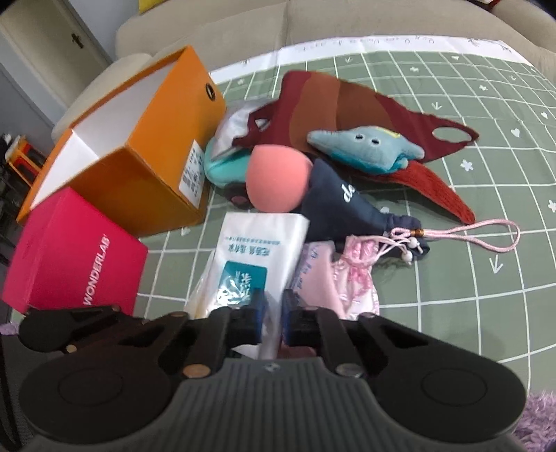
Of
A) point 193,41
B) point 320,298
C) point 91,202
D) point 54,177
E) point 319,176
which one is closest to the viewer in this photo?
point 320,298

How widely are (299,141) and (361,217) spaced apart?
0.086m

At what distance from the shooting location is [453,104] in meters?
0.221

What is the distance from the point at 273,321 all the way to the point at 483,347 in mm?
143

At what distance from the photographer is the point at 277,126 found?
0.202 metres

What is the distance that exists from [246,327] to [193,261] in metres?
0.145

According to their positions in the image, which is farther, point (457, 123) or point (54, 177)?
point (54, 177)

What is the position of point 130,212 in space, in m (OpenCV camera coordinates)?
(-0.139, -0.021, 0.225)

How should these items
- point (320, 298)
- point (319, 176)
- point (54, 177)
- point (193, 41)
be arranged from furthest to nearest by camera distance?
1. point (193, 41)
2. point (54, 177)
3. point (319, 176)
4. point (320, 298)

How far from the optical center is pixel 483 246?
149 millimetres

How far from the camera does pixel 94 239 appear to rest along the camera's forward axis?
0.191 m

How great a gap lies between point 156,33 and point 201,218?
49.17 inches

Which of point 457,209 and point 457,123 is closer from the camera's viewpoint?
point 457,209

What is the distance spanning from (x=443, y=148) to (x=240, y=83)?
32.7cm

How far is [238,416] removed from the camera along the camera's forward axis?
46 mm

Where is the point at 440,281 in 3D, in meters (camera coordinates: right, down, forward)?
(0.115, 0.032, 0.153)

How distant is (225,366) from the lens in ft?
0.209

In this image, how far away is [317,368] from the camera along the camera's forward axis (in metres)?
0.062

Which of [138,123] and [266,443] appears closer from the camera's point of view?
[266,443]

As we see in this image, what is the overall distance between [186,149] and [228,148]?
41 millimetres

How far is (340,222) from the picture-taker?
0.157 m

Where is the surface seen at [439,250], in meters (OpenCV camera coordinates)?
(0.120, 0.011, 0.162)

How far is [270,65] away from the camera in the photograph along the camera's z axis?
1.255 feet
